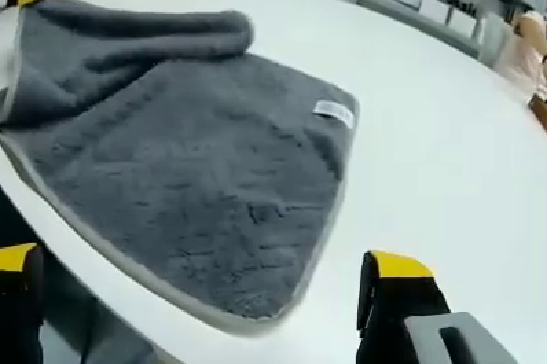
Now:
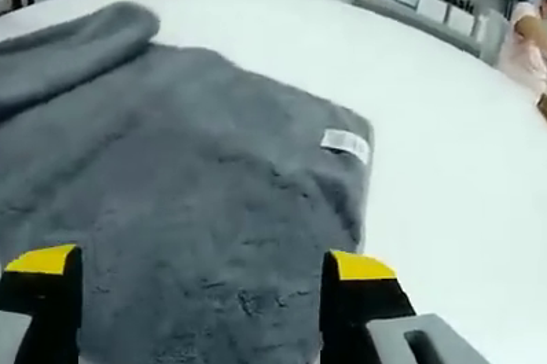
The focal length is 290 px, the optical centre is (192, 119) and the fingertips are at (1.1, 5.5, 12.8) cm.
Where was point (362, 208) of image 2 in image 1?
[345, 158]
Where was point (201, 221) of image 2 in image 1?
[218, 156]
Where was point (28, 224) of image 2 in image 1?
[75, 161]
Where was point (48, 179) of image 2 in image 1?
[93, 126]
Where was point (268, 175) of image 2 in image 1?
[270, 129]
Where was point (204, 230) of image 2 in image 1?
[220, 162]
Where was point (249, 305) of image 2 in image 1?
[255, 213]
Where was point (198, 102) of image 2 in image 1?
[213, 75]
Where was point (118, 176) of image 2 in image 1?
[151, 125]
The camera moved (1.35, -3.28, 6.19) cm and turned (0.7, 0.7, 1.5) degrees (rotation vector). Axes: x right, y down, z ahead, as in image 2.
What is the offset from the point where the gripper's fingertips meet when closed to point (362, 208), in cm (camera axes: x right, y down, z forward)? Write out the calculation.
Match in image 1: (345, 158)
Lens distortion: too large to triangulate
Depth by eye ≈ 18.6 cm
Right of the camera ≈ 13.0 cm
Down from the camera ≈ 6.8 cm
Offset = (right, down, depth) - fingertips = (13.0, 6.8, 18.6) - (1.1, 5.5, 12.8) = (11.9, 1.3, 5.8) cm
If I closed now, would that point be between the fingertips? no
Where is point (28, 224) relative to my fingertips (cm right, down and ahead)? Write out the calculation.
Match in image 1: (75, 161)
Lens distortion: too large to triangulate
Depth by eye ≈ 16.7 cm
Right of the camera ≈ -11.3 cm
Down from the camera ≈ 7.3 cm
Offset = (right, down, depth) - fingertips = (-11.3, 7.3, 16.7) - (1.1, 5.5, 12.8) = (-12.4, 1.8, 3.9) cm
If I closed now, would that point be between the fingertips? no
